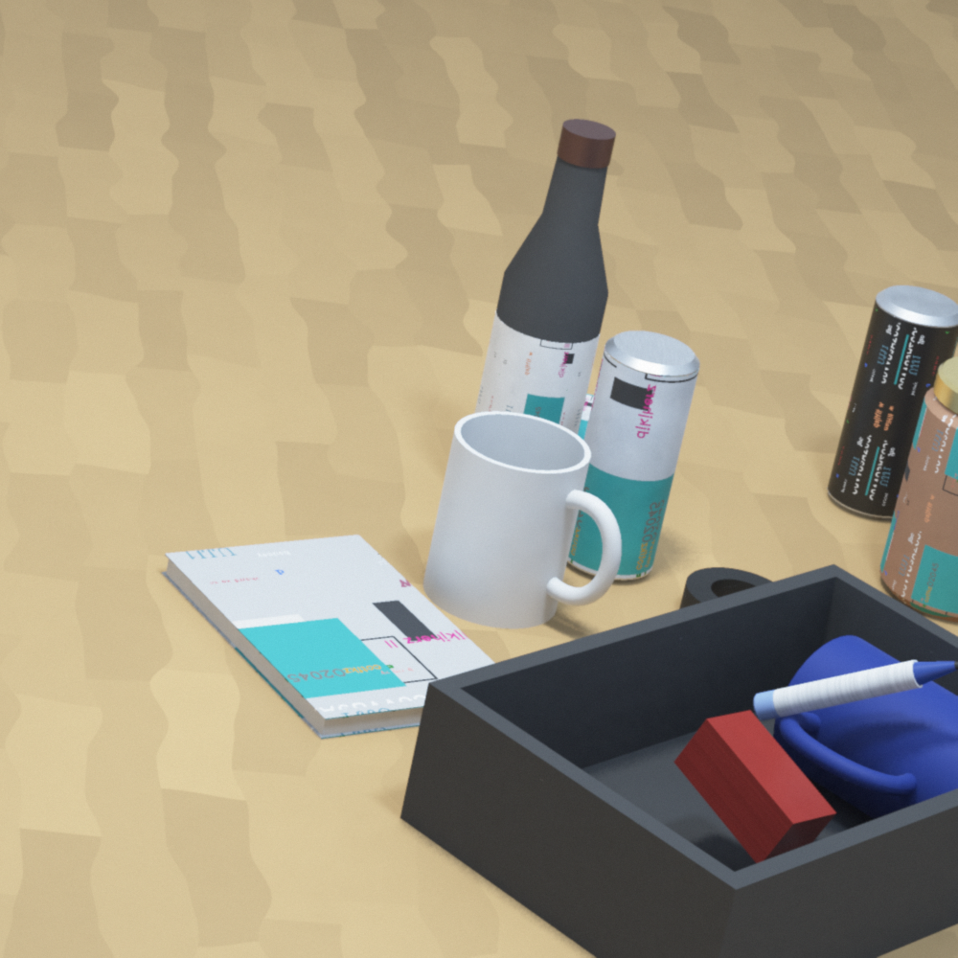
[INFO] proximity winner the block located at (753, 786) vs the spot at (61, 450): block located at (753, 786)
[INFO] proximity winner the spot at (949, 226) vs the can located at (634, 446): can located at (634, 446)
[INFO] proximity winner the spot at (896, 166) vs the mug located at (874, 736): mug located at (874, 736)
